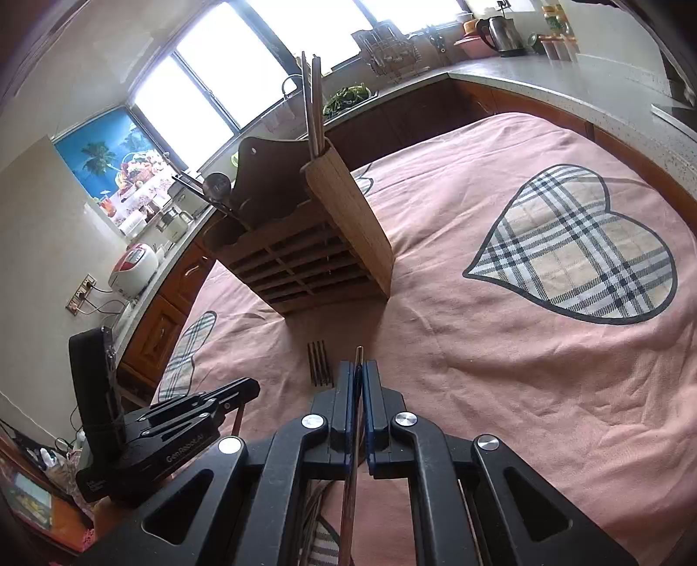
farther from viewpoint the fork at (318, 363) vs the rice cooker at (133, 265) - the rice cooker
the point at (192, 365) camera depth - 35.9 centimeters
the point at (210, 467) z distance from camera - 5.5 centimeters
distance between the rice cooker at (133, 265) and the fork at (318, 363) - 129.7 centimeters
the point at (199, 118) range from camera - 157.1 centimeters
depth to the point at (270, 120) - 147.2 centimeters
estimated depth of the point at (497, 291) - 18.6 centimeters
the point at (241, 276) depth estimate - 26.8 centimeters
